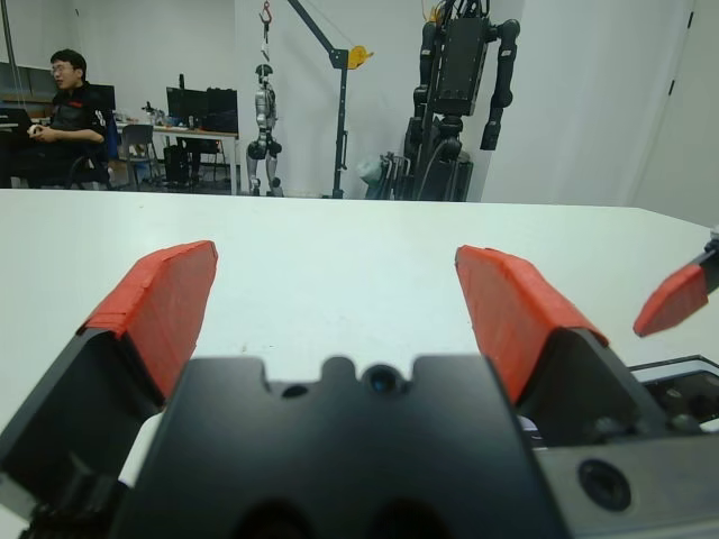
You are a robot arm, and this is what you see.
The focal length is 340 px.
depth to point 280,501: 40 millimetres
